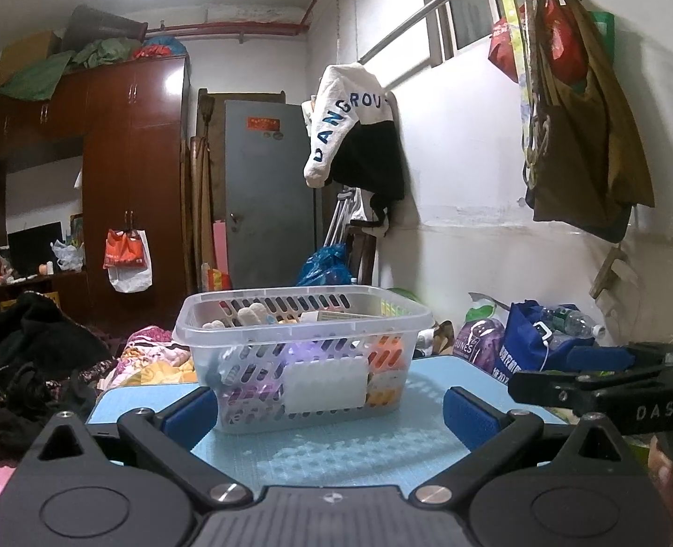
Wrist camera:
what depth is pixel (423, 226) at 4.8 feet
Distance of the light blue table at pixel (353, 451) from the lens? 1.1 feet
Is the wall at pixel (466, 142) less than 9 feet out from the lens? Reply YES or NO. YES
